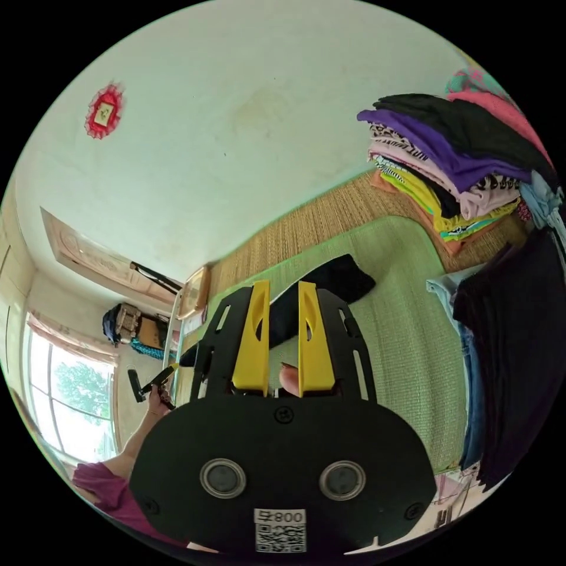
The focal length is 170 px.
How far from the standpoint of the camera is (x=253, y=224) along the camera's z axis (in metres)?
0.818

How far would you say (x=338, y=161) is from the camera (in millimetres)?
534

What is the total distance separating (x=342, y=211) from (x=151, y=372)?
136.26 inches

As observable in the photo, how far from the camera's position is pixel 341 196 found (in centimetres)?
58.8

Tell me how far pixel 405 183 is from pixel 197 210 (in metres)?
0.859

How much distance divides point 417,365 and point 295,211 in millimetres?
731

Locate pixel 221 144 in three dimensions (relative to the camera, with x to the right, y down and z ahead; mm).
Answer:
(-240, -530, 453)

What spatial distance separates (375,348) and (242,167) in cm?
76.2

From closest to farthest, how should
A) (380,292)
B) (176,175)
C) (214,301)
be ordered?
1. (380,292)
2. (176,175)
3. (214,301)

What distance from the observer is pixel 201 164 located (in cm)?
50.9

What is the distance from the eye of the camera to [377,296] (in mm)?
387

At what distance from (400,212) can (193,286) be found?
122.4cm

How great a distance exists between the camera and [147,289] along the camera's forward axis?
1542 millimetres

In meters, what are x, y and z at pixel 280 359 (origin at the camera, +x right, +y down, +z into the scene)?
(-0.019, 0.228, 0.499)

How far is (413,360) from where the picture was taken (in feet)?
0.913

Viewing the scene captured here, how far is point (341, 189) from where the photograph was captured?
0.598m

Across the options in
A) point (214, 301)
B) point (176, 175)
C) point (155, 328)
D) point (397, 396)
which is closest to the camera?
point (397, 396)

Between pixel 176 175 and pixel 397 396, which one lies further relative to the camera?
pixel 176 175

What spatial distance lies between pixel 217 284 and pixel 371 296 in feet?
2.773

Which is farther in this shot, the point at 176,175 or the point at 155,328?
the point at 155,328

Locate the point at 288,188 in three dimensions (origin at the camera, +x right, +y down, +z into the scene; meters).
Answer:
(0.008, -0.431, 0.652)

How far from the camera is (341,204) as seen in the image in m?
0.573
